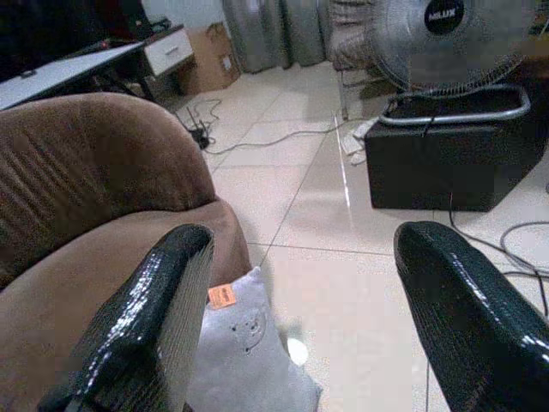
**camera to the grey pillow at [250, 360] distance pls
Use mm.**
Looks like 648 millimeters.

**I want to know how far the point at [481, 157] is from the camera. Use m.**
Somewhere near 1.000 meters.

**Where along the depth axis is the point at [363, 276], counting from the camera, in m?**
Its depth is about 1.051 meters.

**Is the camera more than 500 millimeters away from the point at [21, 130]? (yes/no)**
yes

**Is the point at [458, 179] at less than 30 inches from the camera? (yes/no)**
no

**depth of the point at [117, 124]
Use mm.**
900 millimeters from the camera.

